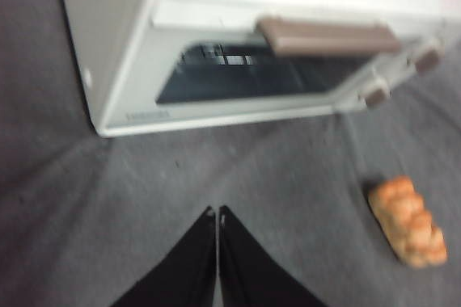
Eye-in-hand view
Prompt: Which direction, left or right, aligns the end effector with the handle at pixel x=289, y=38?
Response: Right.

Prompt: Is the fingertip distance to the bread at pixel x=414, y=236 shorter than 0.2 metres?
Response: No

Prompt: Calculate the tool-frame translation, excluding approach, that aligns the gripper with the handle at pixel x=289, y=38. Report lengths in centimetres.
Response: You'd move 4.7 centimetres to the right and 4.2 centimetres up.

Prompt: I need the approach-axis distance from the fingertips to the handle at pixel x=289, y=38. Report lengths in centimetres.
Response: It's 14.9 centimetres.

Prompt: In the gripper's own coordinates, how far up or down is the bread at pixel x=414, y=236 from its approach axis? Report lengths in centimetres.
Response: The gripper's vertical error to the bread at pixel x=414, y=236, expressed in its own frame, is 18.6 centimetres down.

